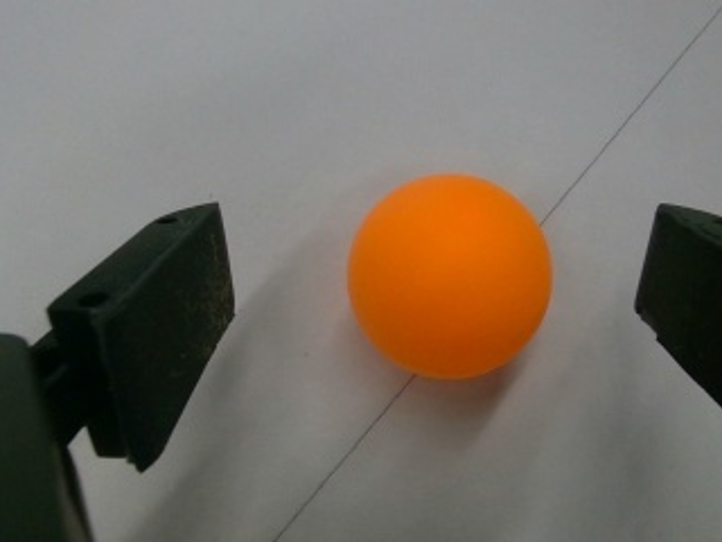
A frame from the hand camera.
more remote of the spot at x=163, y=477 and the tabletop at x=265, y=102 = tabletop at x=265, y=102
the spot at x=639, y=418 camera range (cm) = 10.7
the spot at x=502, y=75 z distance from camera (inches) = 5.6
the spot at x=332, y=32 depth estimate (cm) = 14.5
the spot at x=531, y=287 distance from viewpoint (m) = 0.084
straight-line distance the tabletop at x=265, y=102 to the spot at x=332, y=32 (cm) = 3.2
